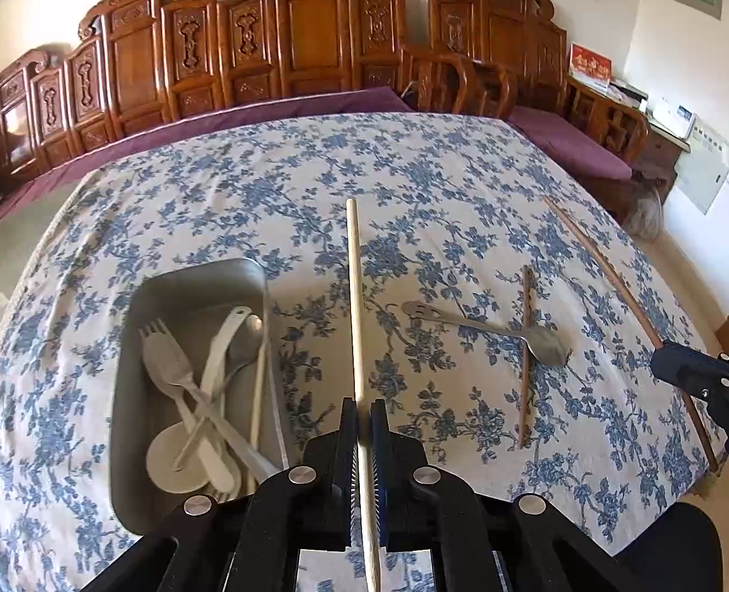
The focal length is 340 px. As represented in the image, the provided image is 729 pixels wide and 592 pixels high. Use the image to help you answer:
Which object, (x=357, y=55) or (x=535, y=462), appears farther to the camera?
(x=357, y=55)

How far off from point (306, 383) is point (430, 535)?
8.04 inches

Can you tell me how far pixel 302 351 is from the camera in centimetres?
27.4

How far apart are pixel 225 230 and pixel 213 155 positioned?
0.248m

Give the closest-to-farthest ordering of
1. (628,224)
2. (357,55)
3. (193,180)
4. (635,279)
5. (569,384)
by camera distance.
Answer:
(569,384) → (635,279) → (193,180) → (357,55) → (628,224)

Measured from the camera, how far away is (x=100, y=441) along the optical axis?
8.01 inches

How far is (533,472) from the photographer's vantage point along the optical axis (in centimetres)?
20.7

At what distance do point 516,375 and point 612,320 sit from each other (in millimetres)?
165

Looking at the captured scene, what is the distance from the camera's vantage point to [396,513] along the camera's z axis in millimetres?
65

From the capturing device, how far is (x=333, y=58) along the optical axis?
3.441 feet

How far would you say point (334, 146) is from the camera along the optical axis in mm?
532

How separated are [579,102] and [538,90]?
0.669ft

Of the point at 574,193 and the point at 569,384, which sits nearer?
the point at 569,384

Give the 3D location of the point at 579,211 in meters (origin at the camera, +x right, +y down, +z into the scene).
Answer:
(0.345, -0.144, 0.453)

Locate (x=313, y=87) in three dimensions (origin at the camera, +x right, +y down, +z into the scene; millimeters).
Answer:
(-190, -801, 1106)

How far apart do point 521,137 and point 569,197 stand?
25.7cm

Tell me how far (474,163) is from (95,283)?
0.588 metres

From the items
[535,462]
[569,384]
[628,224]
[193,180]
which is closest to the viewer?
[535,462]

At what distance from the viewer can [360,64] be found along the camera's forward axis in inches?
42.55

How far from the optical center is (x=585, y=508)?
183mm

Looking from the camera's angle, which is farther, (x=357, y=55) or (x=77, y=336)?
(x=357, y=55)

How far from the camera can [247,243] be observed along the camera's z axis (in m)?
0.362

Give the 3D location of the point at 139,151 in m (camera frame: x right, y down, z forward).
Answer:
(-0.736, -0.498, 0.864)
